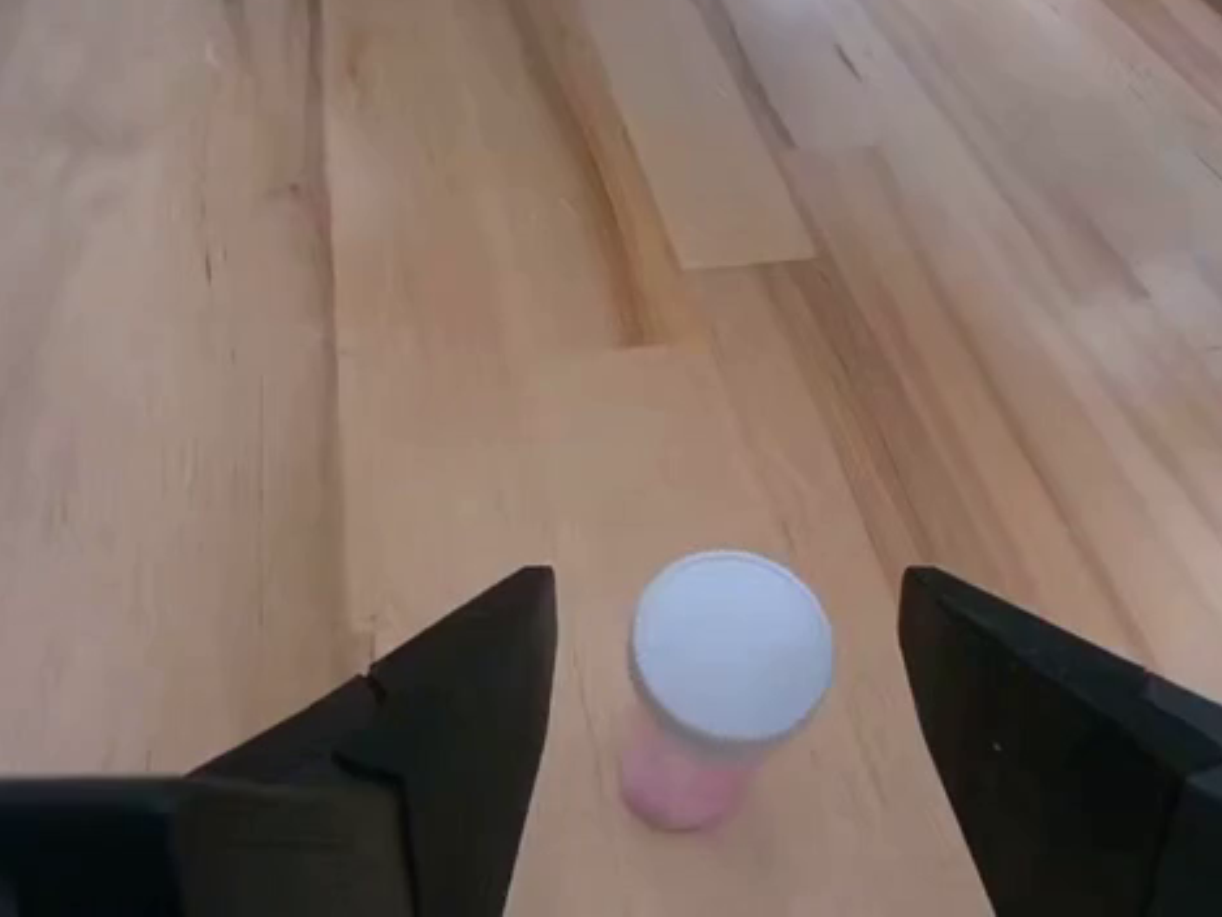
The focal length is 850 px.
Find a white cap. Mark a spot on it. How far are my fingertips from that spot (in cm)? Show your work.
Where the fingertips would meet: pixel (739, 595), depth ~ 10.9 cm
White cap: pixel (730, 642), depth ~ 10.5 cm
Ahead = object depth - fingertip depth = 10.5 - 10.9 = -0.4 cm
Right of the fingertips ~ -0.1 cm
Down from the fingertips ~ 0.5 cm
Total distance = sqrt(ahead**2 + right**2 + down**2) = sqrt((-0.4)**2 + (-0.1)**2 + 0.5**2) = 0.6 cm
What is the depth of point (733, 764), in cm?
10.4
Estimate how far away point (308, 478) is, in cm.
18.6
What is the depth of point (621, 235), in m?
0.242
